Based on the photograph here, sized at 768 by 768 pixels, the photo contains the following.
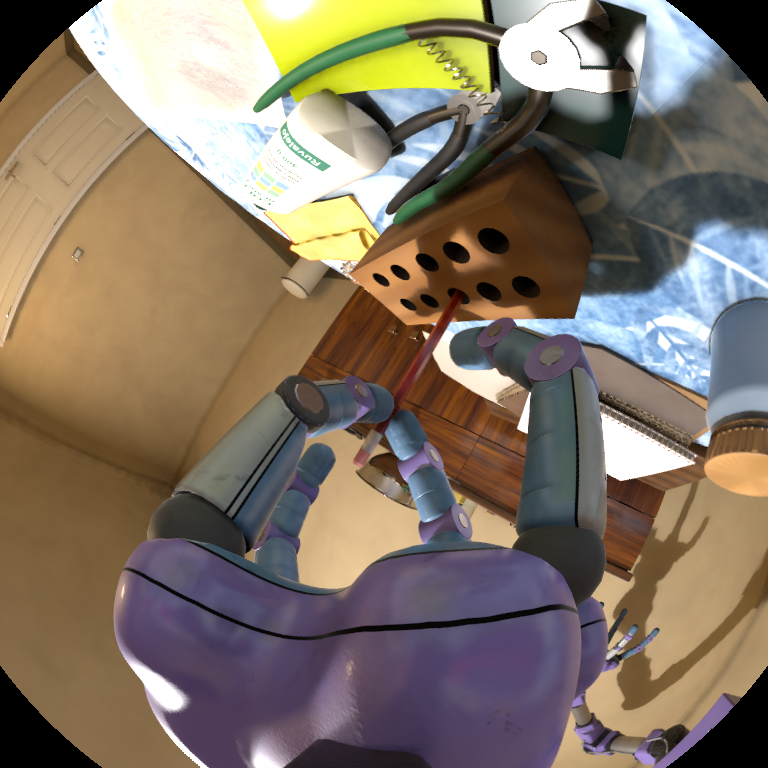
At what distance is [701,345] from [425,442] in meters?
0.238

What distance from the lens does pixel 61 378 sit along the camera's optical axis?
1218 millimetres

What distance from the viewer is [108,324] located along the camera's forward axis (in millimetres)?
1460

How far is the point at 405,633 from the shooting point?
0.021 meters

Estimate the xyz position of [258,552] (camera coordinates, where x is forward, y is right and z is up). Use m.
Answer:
(0.127, -0.068, -0.091)

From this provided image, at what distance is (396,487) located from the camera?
32.51 inches

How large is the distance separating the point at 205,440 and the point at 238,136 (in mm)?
2578

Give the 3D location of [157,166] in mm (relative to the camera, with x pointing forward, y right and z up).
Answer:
(1252, -1748, 1678)

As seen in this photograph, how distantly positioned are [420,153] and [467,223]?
93 millimetres

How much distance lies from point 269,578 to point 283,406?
5.3cm

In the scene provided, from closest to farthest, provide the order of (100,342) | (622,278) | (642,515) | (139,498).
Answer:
(622,278)
(642,515)
(100,342)
(139,498)

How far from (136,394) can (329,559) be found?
207.6cm

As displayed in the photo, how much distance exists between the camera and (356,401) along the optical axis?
12.9 cm

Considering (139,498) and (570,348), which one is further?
(139,498)

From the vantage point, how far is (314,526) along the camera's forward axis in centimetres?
131.8

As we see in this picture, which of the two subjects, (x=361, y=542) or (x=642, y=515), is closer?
(x=642, y=515)

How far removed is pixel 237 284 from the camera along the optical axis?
220.7cm

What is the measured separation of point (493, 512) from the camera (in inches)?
22.69

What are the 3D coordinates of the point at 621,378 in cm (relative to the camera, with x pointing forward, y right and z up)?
(22.7, 24.7, 0.6)

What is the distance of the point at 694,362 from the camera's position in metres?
0.140

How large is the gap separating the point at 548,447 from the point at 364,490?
1325mm

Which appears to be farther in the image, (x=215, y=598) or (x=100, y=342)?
(x=100, y=342)

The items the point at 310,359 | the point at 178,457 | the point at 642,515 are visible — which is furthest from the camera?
the point at 178,457
